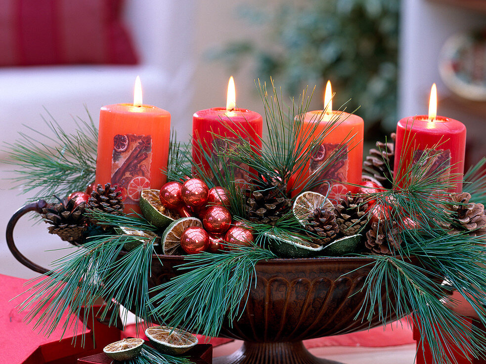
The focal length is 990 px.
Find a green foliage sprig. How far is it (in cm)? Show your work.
Position in the image: (94, 280)
Edge pixels: (27, 315), (154, 251)
Size in pixels = √((154 - 27)² + (315 - 251)²) = 142 px
Real size ≈ 13.2 cm
Distance from the camera = focal length · real size / size in pixels = 990 · 13.2 / 142 = 92.0 cm
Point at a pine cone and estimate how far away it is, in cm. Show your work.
Position in the image: (381, 162)
Edge pixels: (377, 181), (391, 133)
Size in pixels = √((391 - 377)² + (181 - 133)²) = 50 px
Real size ≈ 5.4 cm
Distance from the camera = focal length · real size / size in pixels = 990 · 5.4 / 50 = 106.9 cm
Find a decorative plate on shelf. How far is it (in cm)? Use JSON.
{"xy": [481, 65], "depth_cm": 245.7}
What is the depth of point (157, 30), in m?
2.504
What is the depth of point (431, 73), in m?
2.434
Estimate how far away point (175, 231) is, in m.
0.912
